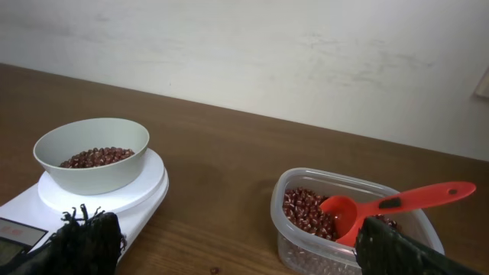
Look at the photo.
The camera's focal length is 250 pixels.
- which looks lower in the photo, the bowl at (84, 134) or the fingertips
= the fingertips
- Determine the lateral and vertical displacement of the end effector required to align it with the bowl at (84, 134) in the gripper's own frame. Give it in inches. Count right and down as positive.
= (-8.5, 2.6)
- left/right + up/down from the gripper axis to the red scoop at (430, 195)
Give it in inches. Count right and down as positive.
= (5.9, 2.1)
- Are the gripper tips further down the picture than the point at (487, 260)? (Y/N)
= N
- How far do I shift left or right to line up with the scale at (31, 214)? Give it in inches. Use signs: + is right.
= -9.1
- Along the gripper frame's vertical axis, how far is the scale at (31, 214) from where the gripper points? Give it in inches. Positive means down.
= 4.6
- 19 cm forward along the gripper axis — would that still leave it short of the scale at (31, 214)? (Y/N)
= N
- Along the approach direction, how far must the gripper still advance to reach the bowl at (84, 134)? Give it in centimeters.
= 23.3
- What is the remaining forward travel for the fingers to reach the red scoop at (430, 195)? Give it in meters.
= 0.088
